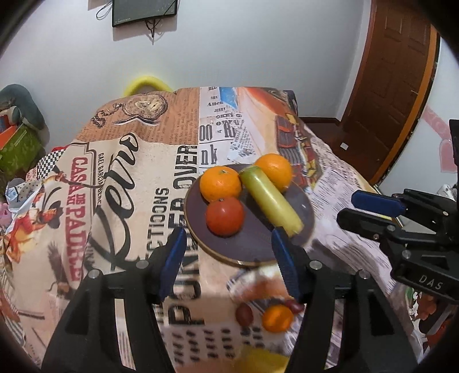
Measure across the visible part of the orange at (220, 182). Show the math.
Real size ≈ 5.8 cm
Edge pixels: (199, 186), (239, 179)
Size in the image = √((239 − 199)² + (186 − 179)²) = 41 px
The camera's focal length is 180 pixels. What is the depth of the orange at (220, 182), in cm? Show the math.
Depth = focal length × real size ÷ size in the image = 180 × 5.8 ÷ 41 = 25.5 cm
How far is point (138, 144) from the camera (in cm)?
32.4
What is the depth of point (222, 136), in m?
0.389
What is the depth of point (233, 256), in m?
0.193
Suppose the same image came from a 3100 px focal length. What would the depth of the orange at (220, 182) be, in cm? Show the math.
Depth = focal length × real size ÷ size in the image = 3100 × 5.8 ÷ 41 = 438.5 cm
